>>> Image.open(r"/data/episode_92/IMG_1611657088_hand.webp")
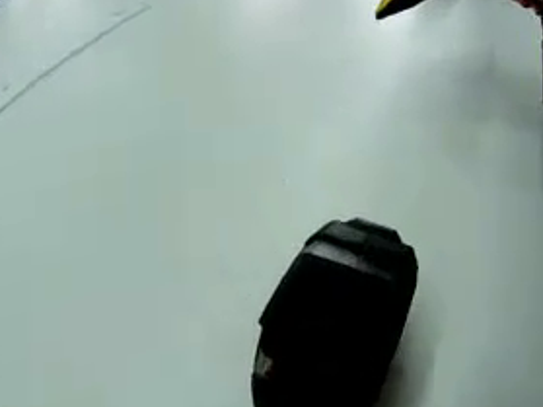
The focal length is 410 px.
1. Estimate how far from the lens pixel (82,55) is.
The camera depth at pixel (82,55) is 0.461 metres.
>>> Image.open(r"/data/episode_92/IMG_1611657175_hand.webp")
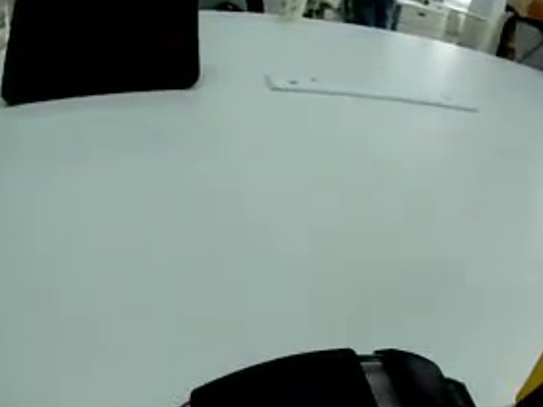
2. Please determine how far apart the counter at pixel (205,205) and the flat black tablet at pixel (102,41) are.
Taking depth into account, the counter at pixel (205,205) and the flat black tablet at pixel (102,41) are 0.270 metres apart.
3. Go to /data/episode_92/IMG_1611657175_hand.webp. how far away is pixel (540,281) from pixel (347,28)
The estimated distance from pixel (540,281) to pixel (347,28) is 0.885 metres.
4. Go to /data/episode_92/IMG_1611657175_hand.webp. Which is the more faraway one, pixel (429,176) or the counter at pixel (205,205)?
Between pixel (429,176) and the counter at pixel (205,205), the more distant from the lens is pixel (429,176).
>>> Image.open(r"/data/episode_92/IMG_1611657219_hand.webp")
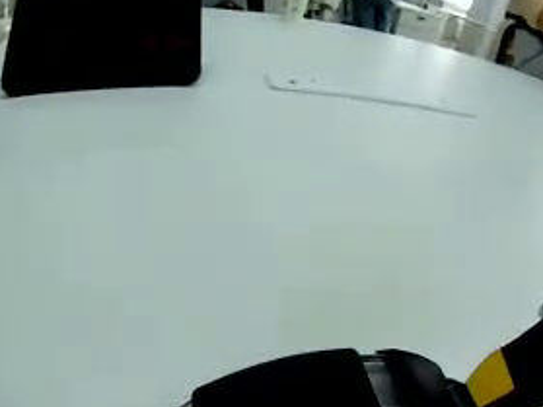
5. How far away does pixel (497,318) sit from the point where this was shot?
The z-distance from the camera to pixel (497,318) is 0.215 metres.
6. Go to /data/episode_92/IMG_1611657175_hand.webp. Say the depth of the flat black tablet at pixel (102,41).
The distance between the lens and the flat black tablet at pixel (102,41) is 0.408 metres.
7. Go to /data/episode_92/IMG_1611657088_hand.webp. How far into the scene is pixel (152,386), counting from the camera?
In camera coordinates, pixel (152,386) has a depth of 0.192 metres.
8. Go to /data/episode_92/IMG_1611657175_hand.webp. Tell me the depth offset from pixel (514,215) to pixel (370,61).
Seen from the camera, pixel (370,61) lies further off than pixel (514,215) by about 0.374 metres.
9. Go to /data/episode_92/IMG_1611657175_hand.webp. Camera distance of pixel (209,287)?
The camera is separated from pixel (209,287) by 0.212 metres.
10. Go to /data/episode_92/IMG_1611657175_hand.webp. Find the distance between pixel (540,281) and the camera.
The camera sees pixel (540,281) at a depth of 0.239 metres.
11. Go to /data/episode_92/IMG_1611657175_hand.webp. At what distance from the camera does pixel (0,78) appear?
Relative to the camera, pixel (0,78) sits at a depth of 0.468 metres.
